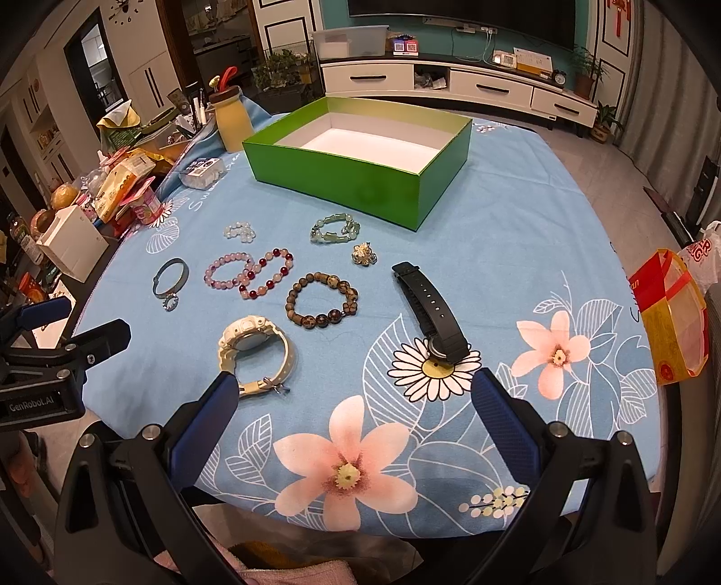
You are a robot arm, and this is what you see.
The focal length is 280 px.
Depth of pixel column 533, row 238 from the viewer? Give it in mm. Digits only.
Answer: 278
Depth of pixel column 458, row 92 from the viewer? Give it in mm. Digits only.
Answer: 1388
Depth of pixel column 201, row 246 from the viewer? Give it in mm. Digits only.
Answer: 323
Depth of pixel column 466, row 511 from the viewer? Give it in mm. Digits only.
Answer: 143
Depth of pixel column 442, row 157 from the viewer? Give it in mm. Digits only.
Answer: 268
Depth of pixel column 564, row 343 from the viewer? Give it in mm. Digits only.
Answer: 204
